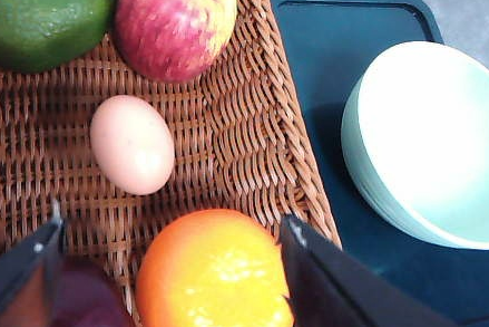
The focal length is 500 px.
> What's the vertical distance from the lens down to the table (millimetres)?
297
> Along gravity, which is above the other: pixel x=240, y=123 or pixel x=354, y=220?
pixel x=240, y=123
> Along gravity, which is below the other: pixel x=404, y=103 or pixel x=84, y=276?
pixel x=404, y=103
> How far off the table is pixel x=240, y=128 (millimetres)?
31
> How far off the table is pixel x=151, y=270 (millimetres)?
53
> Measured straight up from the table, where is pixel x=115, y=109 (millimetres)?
46
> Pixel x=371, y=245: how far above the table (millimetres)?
0
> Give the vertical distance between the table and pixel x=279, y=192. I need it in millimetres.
47
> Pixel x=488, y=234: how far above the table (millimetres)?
47
